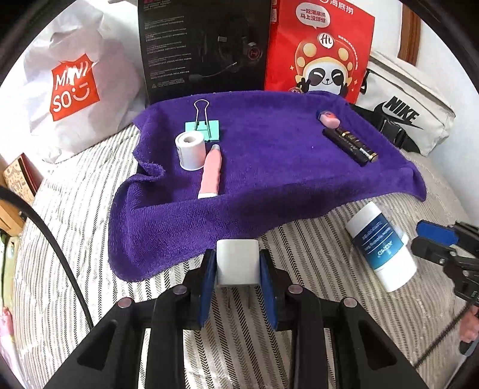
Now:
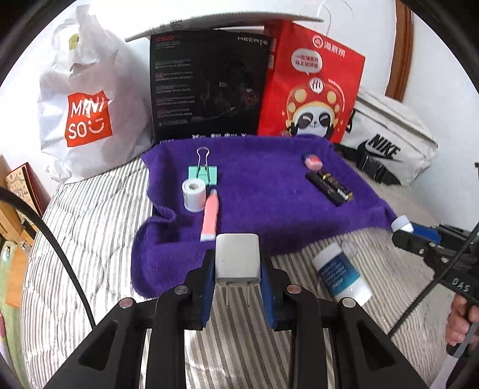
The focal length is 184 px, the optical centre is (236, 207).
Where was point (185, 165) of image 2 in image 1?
[181, 122]
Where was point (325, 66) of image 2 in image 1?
[333, 22]
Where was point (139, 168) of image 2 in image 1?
[132, 134]
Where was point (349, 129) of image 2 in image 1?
[363, 90]
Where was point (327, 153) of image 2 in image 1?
[344, 111]
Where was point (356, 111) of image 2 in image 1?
[370, 71]
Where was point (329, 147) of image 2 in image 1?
[345, 105]
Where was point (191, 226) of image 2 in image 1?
[187, 187]
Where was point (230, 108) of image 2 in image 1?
[232, 64]
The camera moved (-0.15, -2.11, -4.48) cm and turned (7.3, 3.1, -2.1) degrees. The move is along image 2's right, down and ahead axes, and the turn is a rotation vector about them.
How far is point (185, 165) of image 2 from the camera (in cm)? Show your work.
In image 1: (181, 122)
Lens distortion: too large to triangulate
Depth by eye ≈ 28.3 cm
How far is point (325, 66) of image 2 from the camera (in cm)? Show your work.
In image 1: (333, 22)
Lens distortion: too large to triangulate
Depth by eye ≈ 25.6 cm
